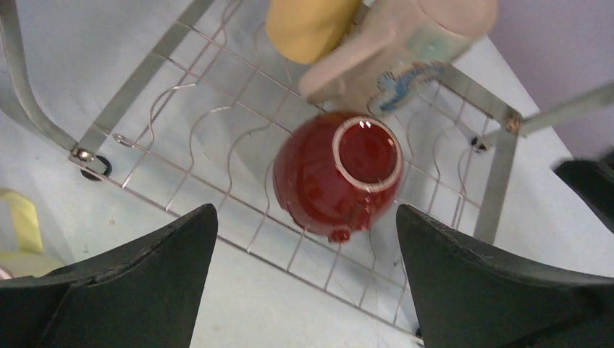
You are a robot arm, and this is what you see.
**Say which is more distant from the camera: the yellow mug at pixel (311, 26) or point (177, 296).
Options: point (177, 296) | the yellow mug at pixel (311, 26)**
the yellow mug at pixel (311, 26)

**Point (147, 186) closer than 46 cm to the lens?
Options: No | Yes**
Yes

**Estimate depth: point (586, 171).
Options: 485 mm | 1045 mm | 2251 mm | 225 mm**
225 mm

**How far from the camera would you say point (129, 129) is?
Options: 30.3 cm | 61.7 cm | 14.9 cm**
30.3 cm

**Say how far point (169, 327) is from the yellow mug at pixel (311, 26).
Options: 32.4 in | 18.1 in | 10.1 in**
10.1 in

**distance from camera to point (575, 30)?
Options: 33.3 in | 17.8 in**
17.8 in

